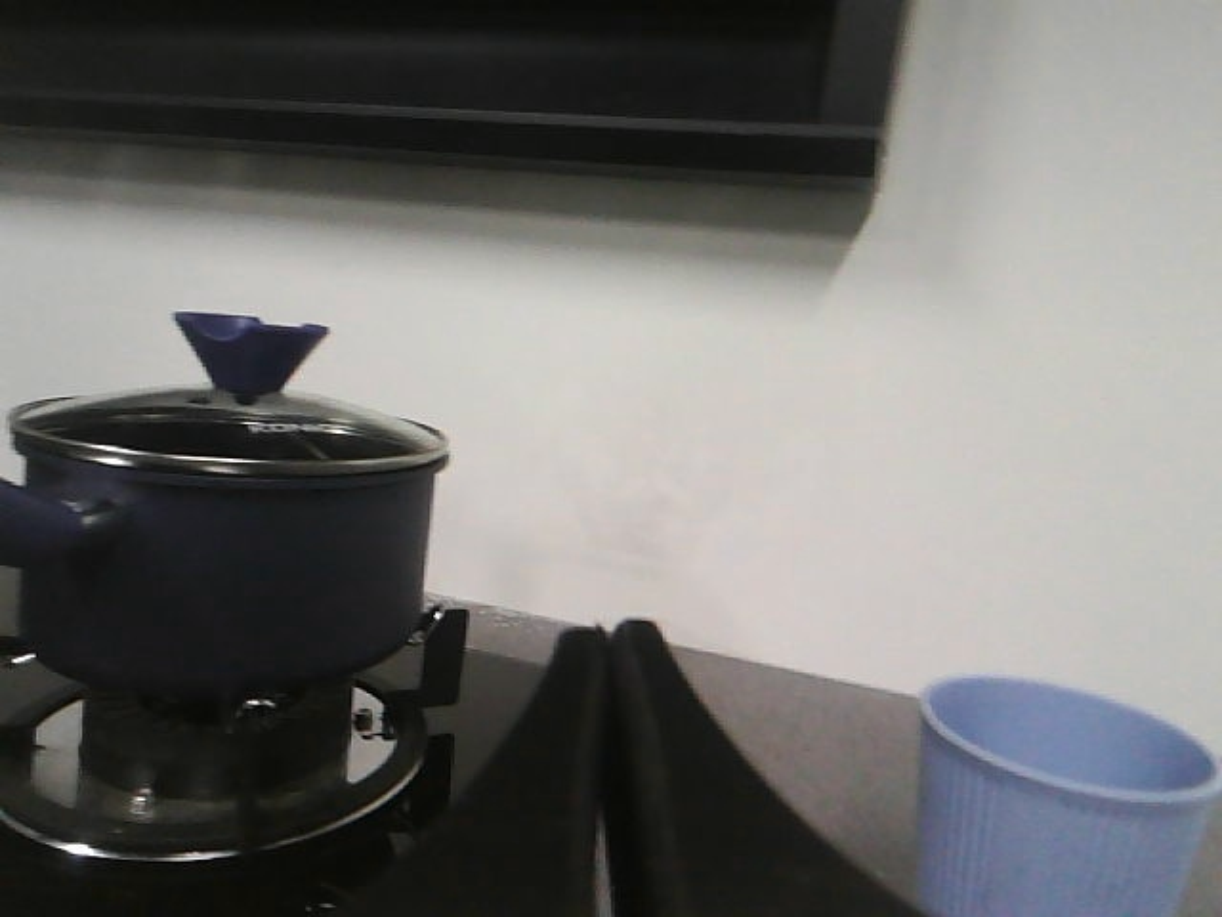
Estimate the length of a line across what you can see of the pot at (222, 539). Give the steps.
Actual span ≈ 14.6 cm
Opposite edges: (195, 696), (242, 317)
Span in the image = sqrt((242 - 195)^2 + (696 - 317)^2) = 382 px
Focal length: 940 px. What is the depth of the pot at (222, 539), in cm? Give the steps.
Distance = focal length * actual span / span in the image = 940 * 14.6 / 382 = 35.9 cm
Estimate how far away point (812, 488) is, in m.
0.58
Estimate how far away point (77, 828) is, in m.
0.34
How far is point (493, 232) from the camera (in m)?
0.62
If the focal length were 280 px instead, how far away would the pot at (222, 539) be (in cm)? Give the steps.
Distance = focal length * actual span / span in the image = 280 * 14.6 / 382 = 10.7 cm
